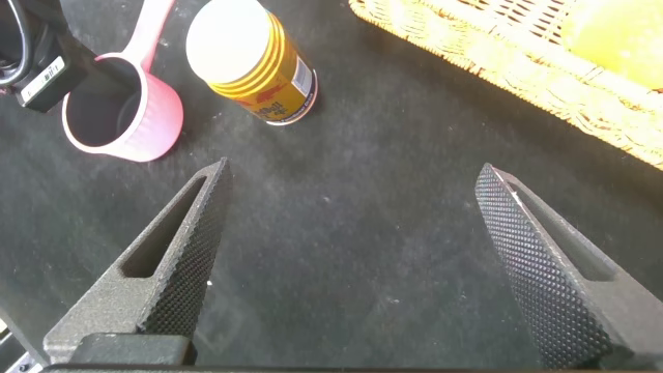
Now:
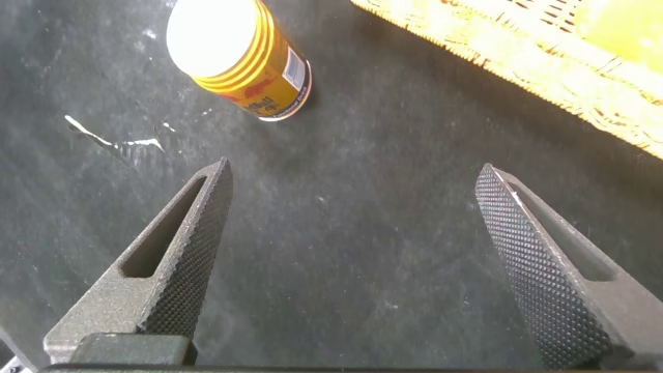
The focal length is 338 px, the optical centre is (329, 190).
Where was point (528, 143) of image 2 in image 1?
[521, 146]
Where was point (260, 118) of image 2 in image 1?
[268, 122]
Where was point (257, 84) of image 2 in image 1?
[268, 90]
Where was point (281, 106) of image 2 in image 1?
[289, 111]
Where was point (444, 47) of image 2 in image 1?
[442, 56]
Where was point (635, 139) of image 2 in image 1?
[619, 142]
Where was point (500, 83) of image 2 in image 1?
[495, 90]
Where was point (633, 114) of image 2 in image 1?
[615, 119]
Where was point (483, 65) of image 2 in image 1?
[478, 74]
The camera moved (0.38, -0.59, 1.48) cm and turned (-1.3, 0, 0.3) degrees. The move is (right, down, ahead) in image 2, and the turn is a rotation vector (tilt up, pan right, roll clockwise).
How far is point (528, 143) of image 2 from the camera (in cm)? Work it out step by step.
Same point in image 1: (521, 146)
Lens distortion: small
With the camera's turn undone = (521, 146) rotated by (1.3, 0, -0.3) degrees = (521, 137)
Parallax in x = 521 - 528 = -7 px, too small to triangulate
Depth by eye: about 22.1 cm
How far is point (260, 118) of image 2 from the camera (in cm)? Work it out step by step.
Same point in image 1: (268, 122)
Lens distortion: small
With the camera's turn undone = (268, 122) rotated by (1.3, 0, -0.3) degrees = (267, 114)
Parallax in x = 267 - 260 = 7 px, too small to triangulate
Depth by eye: about 27.6 cm
